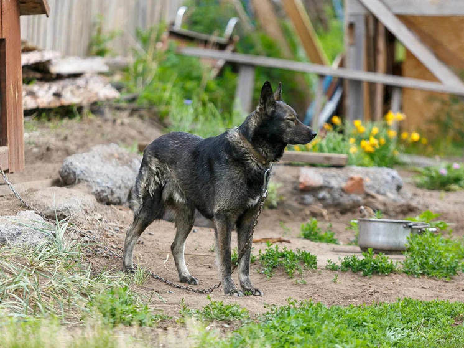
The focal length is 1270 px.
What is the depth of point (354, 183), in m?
17.906
